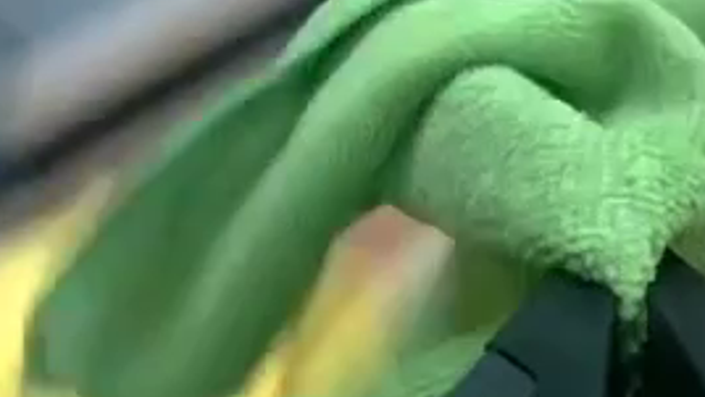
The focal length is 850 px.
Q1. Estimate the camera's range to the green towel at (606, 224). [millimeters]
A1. About 92 mm.

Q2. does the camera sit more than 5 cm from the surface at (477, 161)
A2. Yes.

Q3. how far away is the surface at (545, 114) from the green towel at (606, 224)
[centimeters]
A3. About 2.0 cm.

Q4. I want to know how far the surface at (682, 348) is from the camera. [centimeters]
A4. About 7.3 cm.

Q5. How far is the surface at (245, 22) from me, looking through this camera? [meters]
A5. About 0.374 m.

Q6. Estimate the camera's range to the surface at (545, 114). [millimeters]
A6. About 105 mm.

